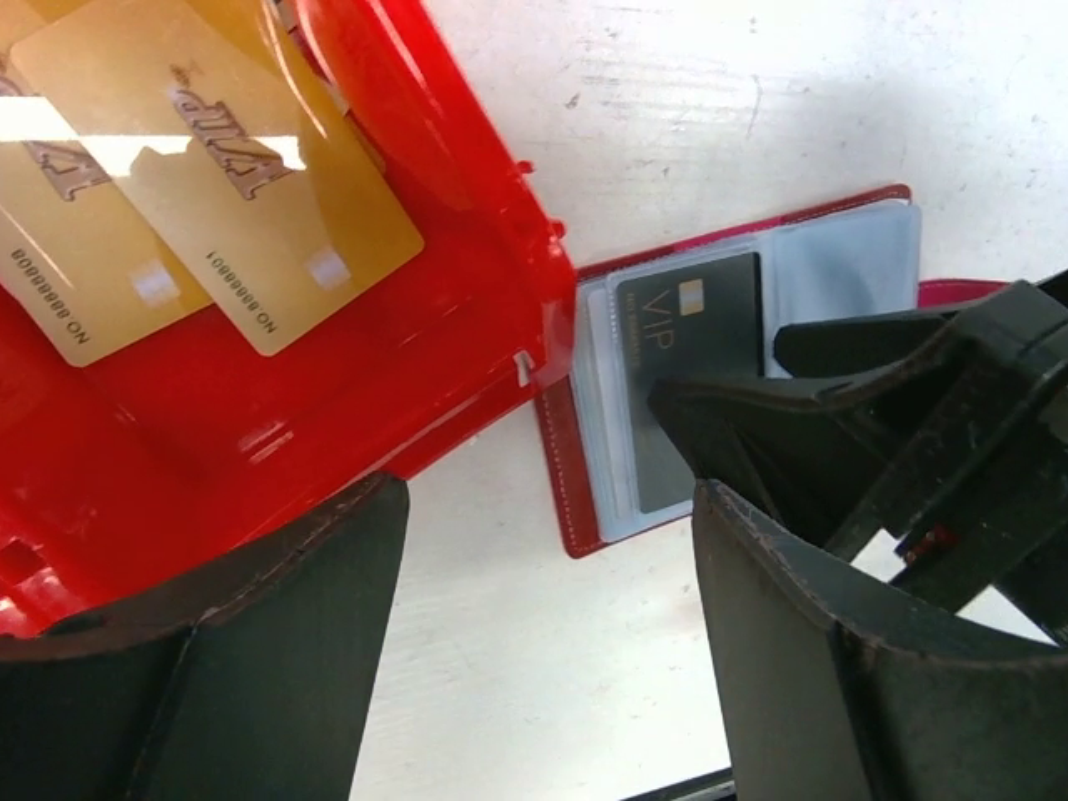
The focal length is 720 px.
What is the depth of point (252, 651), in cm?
8.1
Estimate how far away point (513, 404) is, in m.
0.204
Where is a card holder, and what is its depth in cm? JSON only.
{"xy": [831, 254], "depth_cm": 25.7}
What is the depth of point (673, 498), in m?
0.264
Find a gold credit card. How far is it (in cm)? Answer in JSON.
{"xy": [182, 87], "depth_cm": 17.0}
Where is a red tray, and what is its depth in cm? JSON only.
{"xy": [65, 479], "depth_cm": 14.9}
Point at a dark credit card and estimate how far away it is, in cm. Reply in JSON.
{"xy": [690, 307], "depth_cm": 23.9}
